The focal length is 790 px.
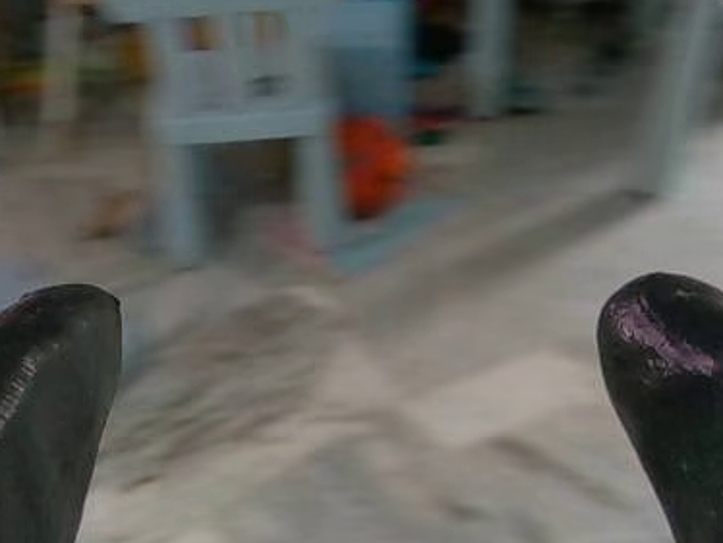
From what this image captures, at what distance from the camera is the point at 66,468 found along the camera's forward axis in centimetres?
8.0

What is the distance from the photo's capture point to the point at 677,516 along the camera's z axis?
8.6 centimetres

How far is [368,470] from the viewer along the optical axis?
1022 mm

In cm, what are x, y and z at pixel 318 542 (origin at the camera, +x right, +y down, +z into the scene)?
(-5.3, 32.5, 94.3)

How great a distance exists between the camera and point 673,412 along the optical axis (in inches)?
3.34

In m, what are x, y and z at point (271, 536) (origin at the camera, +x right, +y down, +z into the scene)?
(-0.109, 0.321, 0.949)

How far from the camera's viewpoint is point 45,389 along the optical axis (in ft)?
0.24

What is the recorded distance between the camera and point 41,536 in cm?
7.3

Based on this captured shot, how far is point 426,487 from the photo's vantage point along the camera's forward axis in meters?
1.00

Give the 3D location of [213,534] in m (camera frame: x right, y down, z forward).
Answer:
(-0.181, 0.321, 0.952)

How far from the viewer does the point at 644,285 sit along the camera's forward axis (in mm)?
96

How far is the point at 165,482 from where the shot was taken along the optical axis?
3.313ft
